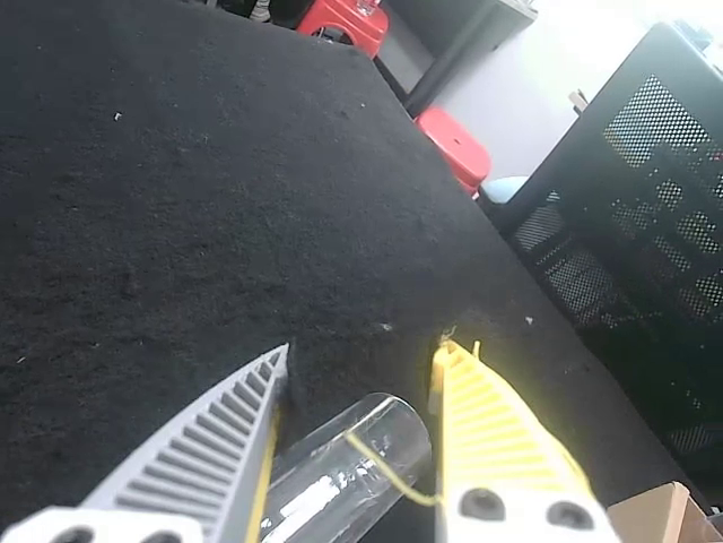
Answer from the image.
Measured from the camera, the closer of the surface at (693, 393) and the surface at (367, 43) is the surface at (693, 393).
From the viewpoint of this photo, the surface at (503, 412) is 100 mm away.
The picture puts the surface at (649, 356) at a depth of 540 mm.
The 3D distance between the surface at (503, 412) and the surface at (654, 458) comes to 352 mm.
